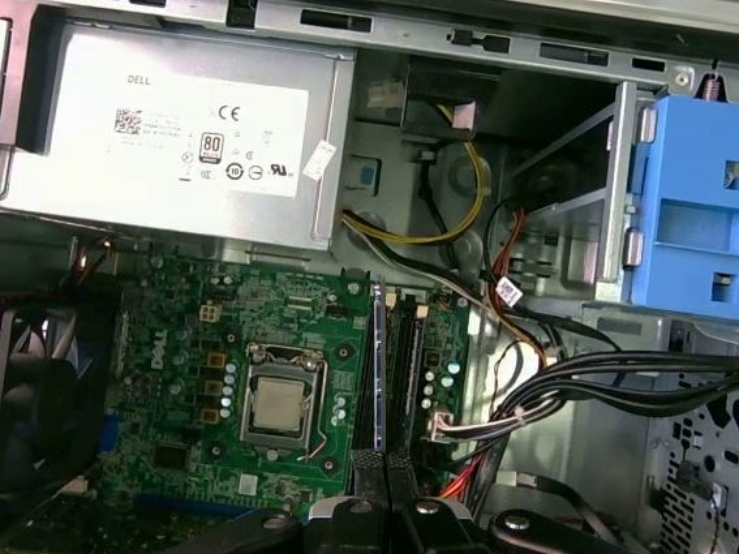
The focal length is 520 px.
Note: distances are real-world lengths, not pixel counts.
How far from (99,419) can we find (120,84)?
0.186 meters

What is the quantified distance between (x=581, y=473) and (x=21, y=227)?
1.221ft

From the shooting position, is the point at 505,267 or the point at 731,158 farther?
the point at 505,267

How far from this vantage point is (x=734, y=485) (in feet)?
0.991

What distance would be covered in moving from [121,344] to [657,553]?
387 mm

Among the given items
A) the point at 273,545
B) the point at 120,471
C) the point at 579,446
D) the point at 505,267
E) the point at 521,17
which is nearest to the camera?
the point at 273,545

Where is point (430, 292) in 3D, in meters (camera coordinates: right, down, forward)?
(0.040, 0.010, 0.345)

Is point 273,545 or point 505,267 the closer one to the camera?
point 273,545

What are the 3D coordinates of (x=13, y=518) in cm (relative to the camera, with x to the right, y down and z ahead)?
(-15.2, 10.3, 21.6)

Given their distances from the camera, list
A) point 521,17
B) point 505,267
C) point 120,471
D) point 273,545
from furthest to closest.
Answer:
point 120,471
point 505,267
point 521,17
point 273,545

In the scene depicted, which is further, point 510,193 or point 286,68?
point 510,193

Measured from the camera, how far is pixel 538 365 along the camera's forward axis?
346 mm

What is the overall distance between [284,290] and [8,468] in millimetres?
176

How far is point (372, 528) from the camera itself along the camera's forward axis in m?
0.102

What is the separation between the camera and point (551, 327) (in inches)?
12.32

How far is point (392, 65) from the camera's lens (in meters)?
0.219

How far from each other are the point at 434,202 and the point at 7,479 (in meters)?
0.280

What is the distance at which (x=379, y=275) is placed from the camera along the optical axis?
0.349m

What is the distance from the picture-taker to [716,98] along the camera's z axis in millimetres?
199

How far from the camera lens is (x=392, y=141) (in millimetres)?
355

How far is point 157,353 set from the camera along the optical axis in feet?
1.104

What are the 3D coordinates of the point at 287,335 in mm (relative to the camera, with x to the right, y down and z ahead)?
(-54, 39, 341)

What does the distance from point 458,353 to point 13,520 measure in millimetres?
252
